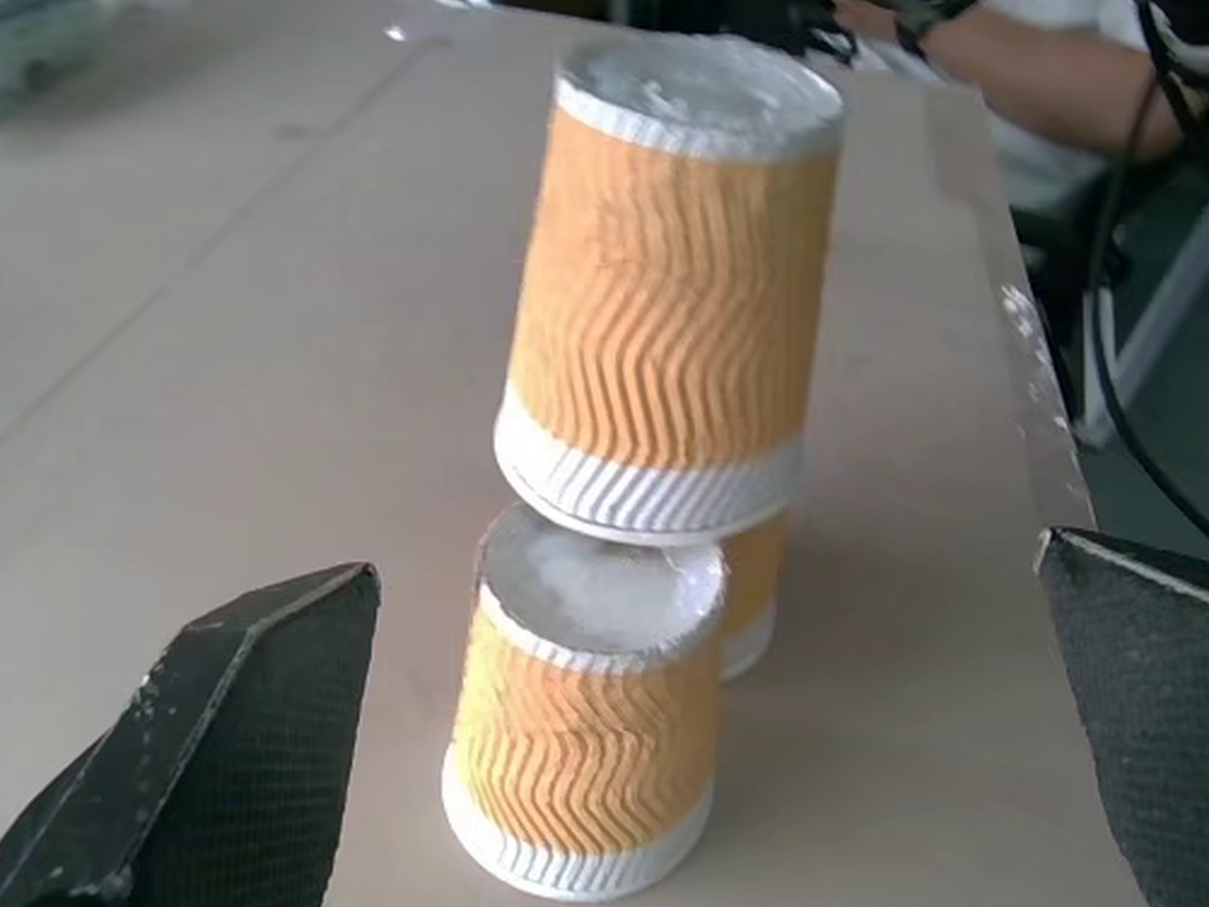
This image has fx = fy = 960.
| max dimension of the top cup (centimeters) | 9.9 |
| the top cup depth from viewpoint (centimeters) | 18.1 |
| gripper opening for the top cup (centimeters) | 5.7 |
